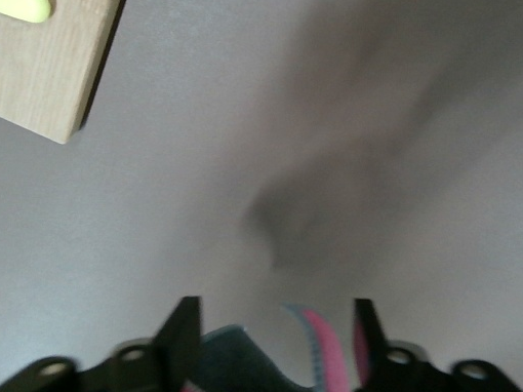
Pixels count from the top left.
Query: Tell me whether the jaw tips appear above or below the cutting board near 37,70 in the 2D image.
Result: Below
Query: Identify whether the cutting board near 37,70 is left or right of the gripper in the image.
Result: Left
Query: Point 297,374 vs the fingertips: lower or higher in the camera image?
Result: Lower
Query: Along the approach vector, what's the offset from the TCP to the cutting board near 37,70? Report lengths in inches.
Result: 3.5 in
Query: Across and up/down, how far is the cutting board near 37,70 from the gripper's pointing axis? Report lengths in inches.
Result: Left by 5.9 in, up by 4.4 in
